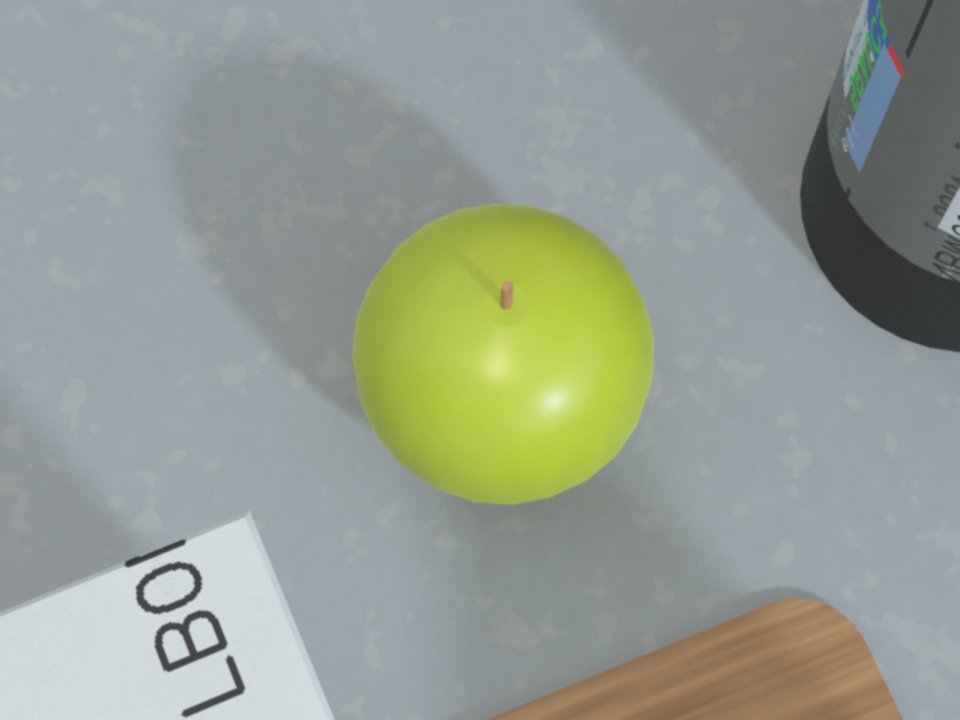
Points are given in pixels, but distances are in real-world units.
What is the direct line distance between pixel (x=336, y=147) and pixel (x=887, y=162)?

around 5.6 inches

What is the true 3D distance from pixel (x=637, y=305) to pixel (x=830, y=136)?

around 2.4 inches

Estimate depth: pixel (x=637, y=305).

around 17.6 inches

